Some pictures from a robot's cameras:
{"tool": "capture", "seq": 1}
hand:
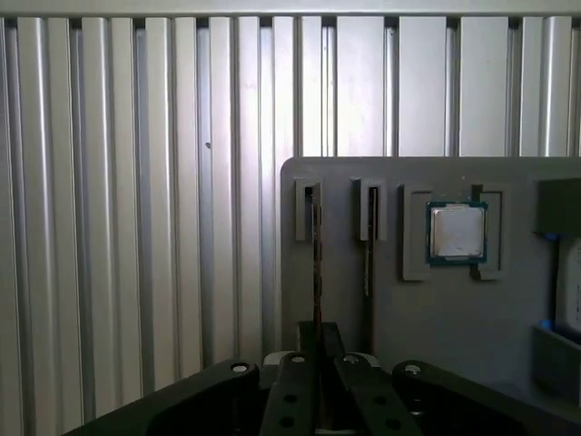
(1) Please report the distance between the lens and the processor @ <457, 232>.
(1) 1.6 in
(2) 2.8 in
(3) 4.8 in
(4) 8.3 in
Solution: (4)
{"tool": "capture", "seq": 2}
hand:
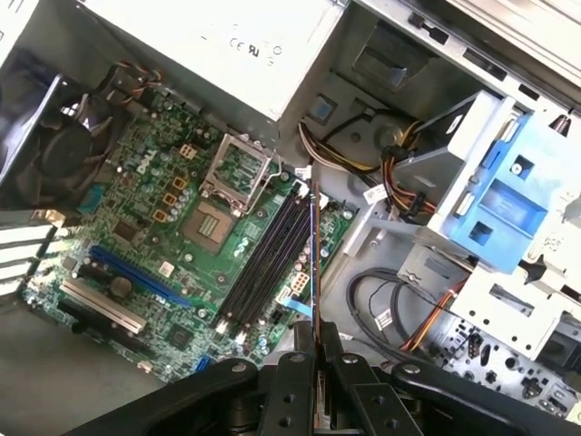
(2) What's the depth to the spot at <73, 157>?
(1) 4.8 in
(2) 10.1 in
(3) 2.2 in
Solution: (2)
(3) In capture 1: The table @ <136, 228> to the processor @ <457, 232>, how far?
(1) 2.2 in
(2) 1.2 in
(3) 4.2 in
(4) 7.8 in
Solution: (4)
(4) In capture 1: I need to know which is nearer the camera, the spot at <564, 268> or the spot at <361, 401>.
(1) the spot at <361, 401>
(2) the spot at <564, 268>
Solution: (1)
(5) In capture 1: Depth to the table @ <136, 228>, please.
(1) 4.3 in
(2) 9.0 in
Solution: (2)
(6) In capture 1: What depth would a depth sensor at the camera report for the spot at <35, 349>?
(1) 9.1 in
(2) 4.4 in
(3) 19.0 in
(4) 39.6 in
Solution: (1)
